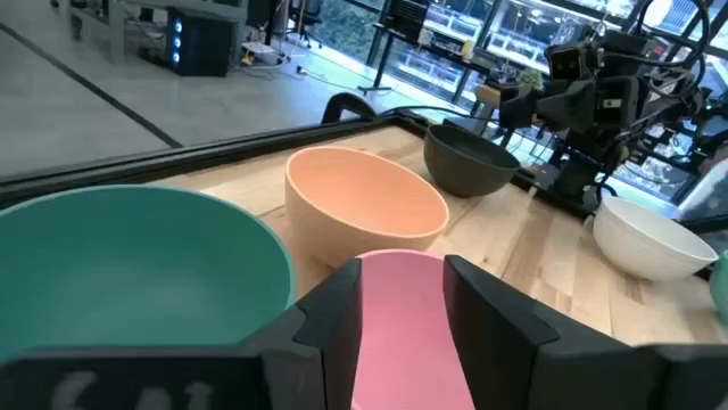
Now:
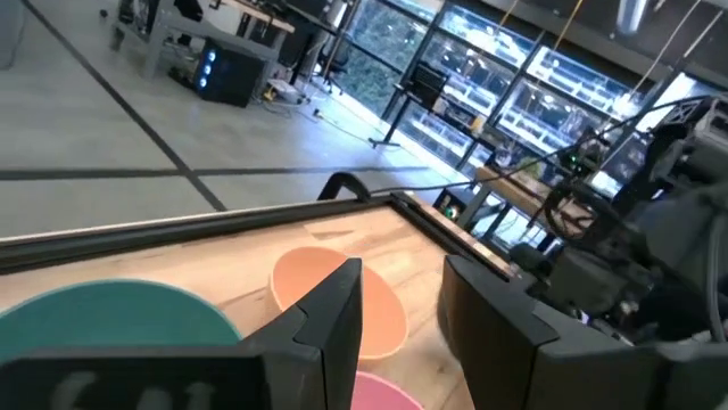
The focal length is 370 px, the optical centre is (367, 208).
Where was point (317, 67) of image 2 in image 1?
[290, 23]
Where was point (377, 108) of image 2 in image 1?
[360, 58]
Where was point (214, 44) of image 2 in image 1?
[177, 13]
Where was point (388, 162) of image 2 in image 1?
[382, 108]
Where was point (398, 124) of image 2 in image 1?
[385, 69]
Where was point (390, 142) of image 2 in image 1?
[380, 87]
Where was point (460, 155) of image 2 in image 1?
[452, 91]
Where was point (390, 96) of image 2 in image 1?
[371, 41]
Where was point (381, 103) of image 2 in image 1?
[363, 52]
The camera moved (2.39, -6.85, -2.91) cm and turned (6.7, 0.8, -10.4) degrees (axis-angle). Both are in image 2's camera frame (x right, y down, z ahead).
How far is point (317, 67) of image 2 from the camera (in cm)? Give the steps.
In image 1: (290, 23)
Lens distortion: small
Without the rotation = (290, 23) rotated by (-6.7, -0.8, 10.4) degrees = (318, 63)
Parallax in y = 63 − 67 = -4 px, too small to triangulate
Depth by eye ≈ 543.0 cm
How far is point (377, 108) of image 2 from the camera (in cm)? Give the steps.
In image 1: (360, 58)
Lens distortion: small
Without the rotation = (360, 58) rotated by (-6.7, -0.8, 10.4) degrees = (378, 107)
Parallax in x = 378 − 377 = 1 px, too small to triangulate
Depth by eye ≈ 525.5 cm
